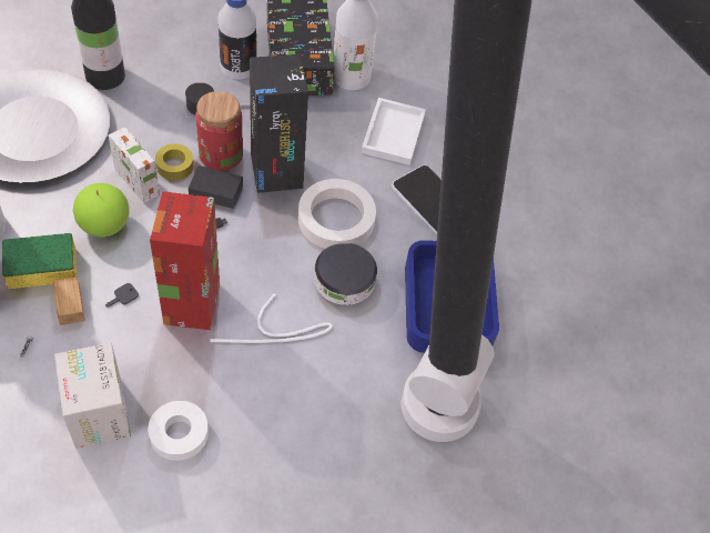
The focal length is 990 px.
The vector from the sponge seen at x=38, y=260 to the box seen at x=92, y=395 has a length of 0.25 metres.
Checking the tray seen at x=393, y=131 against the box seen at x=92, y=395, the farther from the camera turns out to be the tray.
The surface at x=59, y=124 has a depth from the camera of 1.48 metres.
